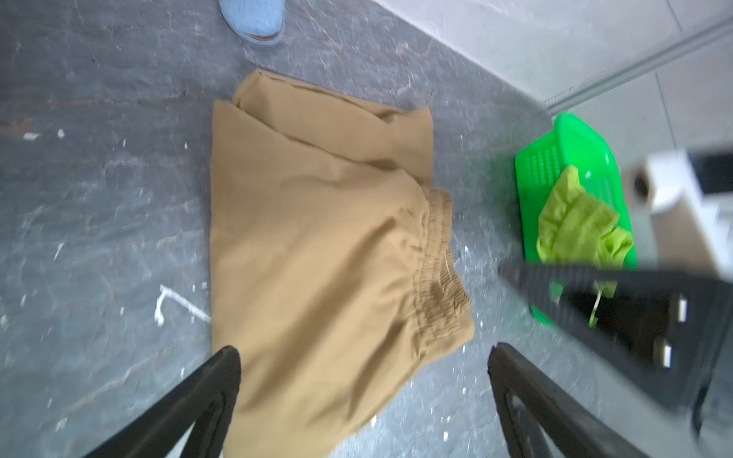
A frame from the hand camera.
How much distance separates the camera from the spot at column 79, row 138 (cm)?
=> From the viewpoint of this photo, the spot at column 79, row 138 is 18.7 cm away.
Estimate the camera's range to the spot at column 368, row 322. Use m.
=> The z-distance from the camera to the spot at column 368, row 322 is 0.246 m.
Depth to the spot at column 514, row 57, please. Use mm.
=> The z-distance from the camera to the spot at column 514, row 57 is 523 mm.
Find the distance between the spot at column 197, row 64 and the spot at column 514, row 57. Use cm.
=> The straight-line distance between the spot at column 197, row 64 and the spot at column 514, row 57 is 56.8 cm.
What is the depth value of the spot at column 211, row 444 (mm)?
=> In this image, the depth of the spot at column 211, row 444 is roughly 80 mm.
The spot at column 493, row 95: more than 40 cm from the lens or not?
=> Yes.
